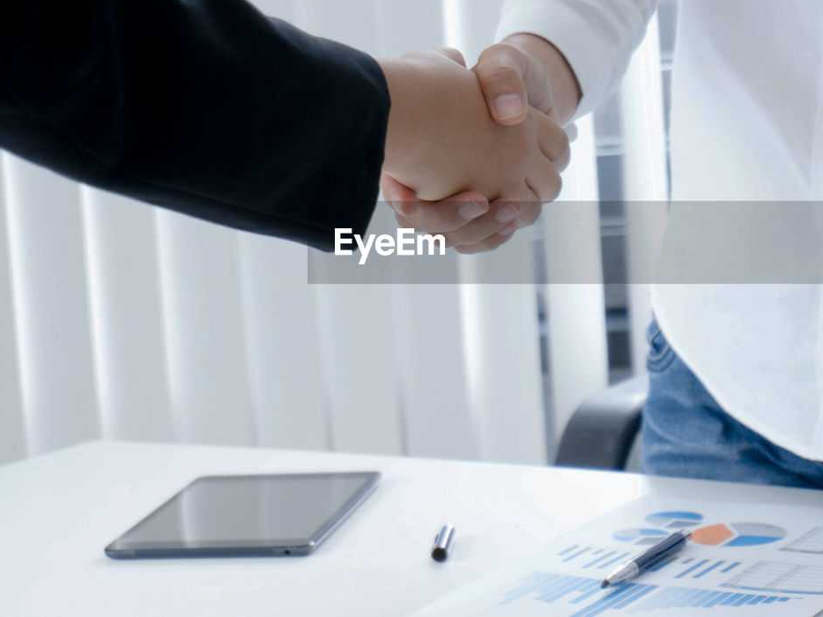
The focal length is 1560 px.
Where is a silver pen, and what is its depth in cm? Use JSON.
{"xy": [647, 559], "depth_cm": 90.8}
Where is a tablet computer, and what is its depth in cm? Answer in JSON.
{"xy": [247, 516], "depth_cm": 106.5}
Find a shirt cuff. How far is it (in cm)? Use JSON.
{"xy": [567, 43], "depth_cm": 116.9}
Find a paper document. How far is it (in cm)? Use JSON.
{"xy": [702, 568], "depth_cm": 90.4}
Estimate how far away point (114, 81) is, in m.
0.828
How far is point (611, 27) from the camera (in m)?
1.207
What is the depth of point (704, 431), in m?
1.148
